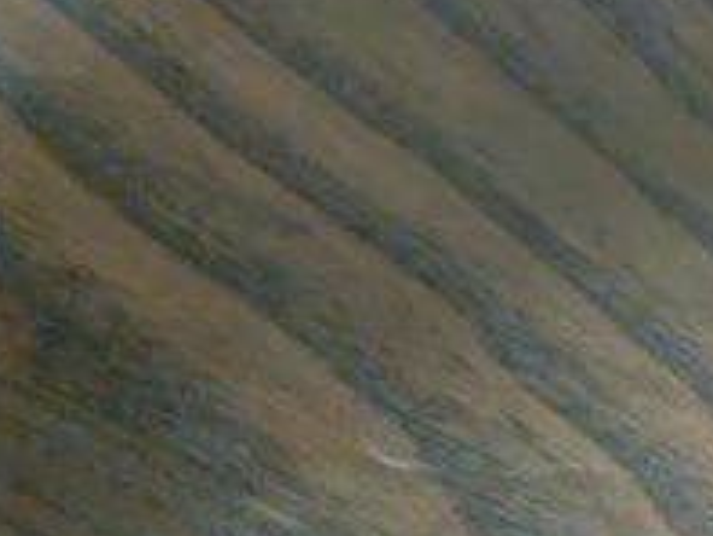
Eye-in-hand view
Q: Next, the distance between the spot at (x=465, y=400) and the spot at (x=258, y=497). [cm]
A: 2.3 cm
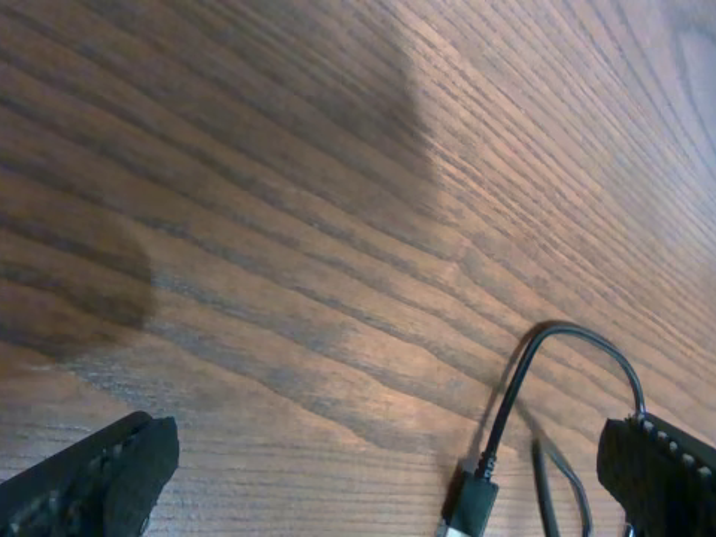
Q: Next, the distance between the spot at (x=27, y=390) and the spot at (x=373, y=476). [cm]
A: 10.6 cm
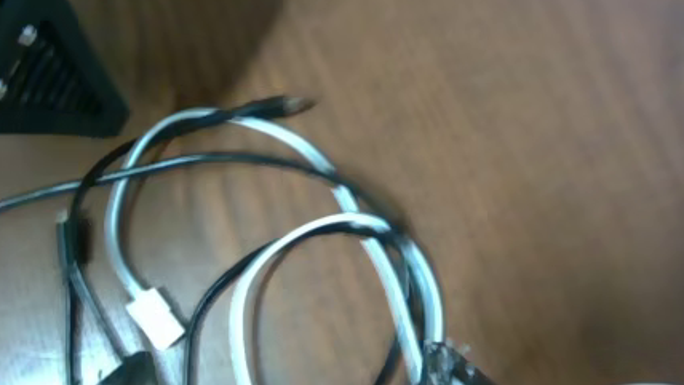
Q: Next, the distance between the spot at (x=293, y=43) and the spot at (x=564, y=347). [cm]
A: 19.0 cm
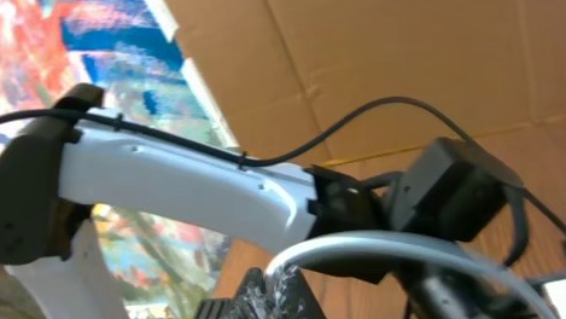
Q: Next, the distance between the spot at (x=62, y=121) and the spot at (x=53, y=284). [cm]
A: 14.5 cm
